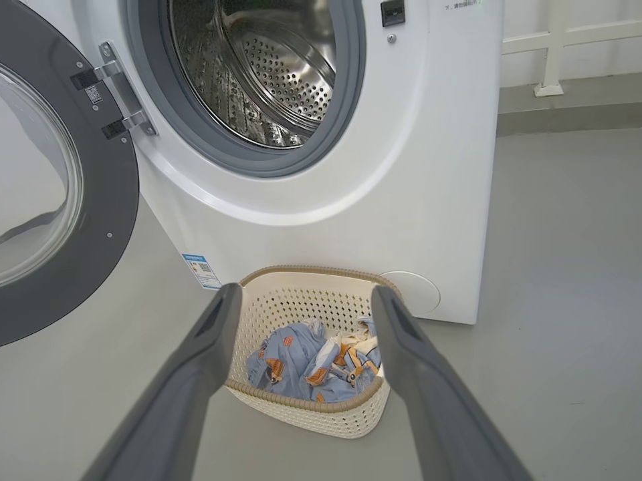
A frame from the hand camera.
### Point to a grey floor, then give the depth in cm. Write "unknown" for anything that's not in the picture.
(604, 300), 54 centimeters

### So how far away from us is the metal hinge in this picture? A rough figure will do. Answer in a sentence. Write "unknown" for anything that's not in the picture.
The metal hinge appears at a camera distance of 45 centimeters.

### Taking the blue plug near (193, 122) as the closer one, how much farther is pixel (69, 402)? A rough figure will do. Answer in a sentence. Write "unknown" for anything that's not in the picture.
unknown

